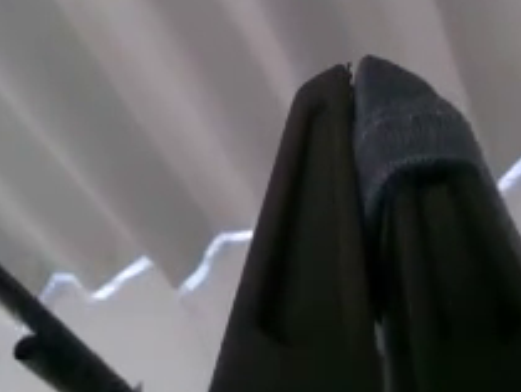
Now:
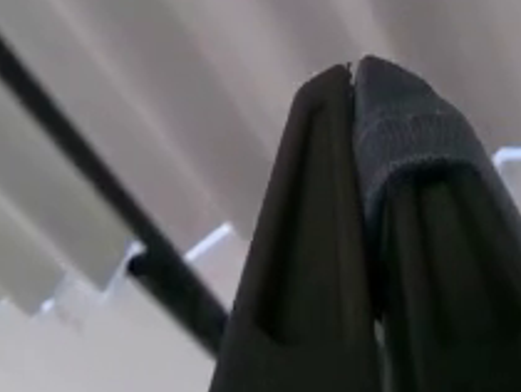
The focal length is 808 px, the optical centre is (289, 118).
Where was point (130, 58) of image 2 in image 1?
[41, 96]
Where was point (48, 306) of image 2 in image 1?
out of view
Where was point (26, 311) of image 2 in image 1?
out of view
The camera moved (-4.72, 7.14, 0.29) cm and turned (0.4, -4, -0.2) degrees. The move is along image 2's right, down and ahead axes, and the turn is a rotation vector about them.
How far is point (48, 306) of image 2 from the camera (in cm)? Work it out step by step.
In image 1: out of view, so can't triangulate
Depth by eye ≈ 173.3 cm
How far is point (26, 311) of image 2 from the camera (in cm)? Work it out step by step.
In image 1: out of view, so can't triangulate
Depth by eye ≈ 173.7 cm
